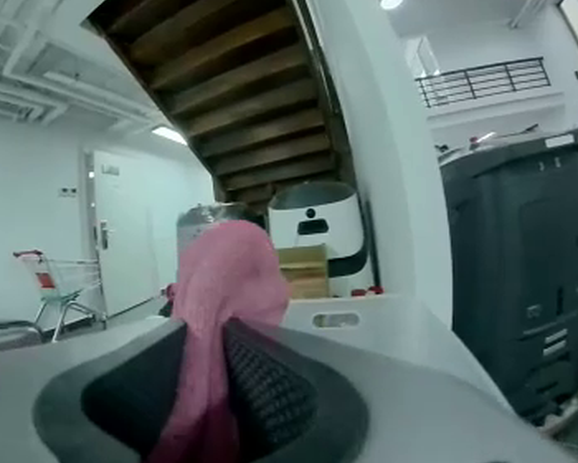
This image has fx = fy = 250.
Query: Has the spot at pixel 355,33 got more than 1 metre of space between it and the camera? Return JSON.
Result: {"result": false}
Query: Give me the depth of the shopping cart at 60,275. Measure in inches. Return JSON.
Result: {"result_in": 60.1}
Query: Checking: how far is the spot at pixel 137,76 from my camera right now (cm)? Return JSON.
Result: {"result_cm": 138.7}
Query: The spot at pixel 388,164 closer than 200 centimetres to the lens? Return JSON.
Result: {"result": true}
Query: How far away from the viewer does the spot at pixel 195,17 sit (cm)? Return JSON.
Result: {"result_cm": 114.3}
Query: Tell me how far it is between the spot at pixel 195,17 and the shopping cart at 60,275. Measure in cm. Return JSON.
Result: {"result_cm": 227.6}
